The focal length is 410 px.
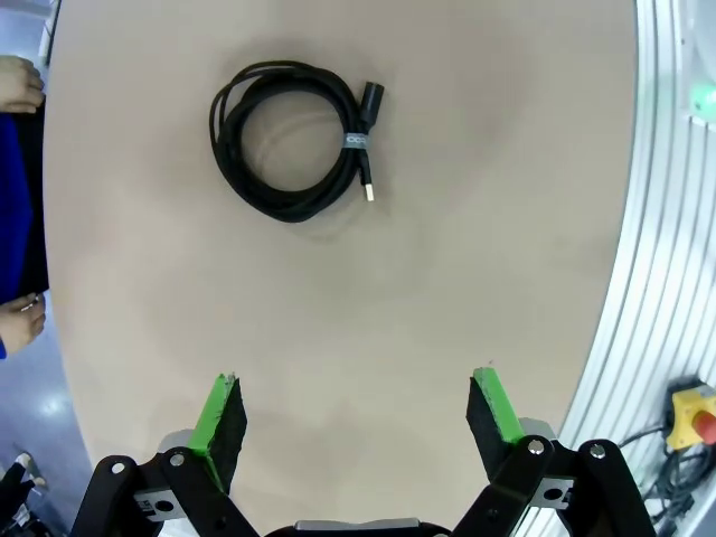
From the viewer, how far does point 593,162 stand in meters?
0.277

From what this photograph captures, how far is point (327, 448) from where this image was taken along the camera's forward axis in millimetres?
388

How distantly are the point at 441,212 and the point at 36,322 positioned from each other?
689mm

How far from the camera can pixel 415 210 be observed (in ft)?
1.027

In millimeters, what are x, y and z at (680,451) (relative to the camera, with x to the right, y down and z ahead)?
(508, 275, 444)

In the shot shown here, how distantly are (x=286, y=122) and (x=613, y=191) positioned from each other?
273 mm

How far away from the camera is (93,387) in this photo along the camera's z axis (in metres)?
0.437

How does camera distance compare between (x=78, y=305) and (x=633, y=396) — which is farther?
(x=633, y=396)

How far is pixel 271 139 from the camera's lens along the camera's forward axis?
0.317 m

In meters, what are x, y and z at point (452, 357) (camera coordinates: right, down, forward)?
(0.083, 0.070, 0.339)

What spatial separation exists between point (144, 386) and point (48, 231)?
0.223 m

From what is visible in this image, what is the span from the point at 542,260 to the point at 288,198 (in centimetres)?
21.1

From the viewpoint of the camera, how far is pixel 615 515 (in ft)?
0.217

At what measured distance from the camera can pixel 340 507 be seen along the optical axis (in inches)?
16.13

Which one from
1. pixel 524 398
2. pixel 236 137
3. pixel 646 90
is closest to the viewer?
pixel 236 137

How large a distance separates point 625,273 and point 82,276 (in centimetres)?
65.0

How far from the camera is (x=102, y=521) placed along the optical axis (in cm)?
6.5

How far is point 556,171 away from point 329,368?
0.846 feet

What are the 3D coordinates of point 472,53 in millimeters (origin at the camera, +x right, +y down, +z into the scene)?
(90, -172, 272)

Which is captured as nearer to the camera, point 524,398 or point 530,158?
point 530,158

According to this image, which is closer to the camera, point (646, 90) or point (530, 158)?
point (530, 158)

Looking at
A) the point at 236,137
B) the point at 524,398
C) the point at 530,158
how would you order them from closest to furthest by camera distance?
the point at 530,158, the point at 236,137, the point at 524,398

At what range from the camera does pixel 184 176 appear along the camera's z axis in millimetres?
339
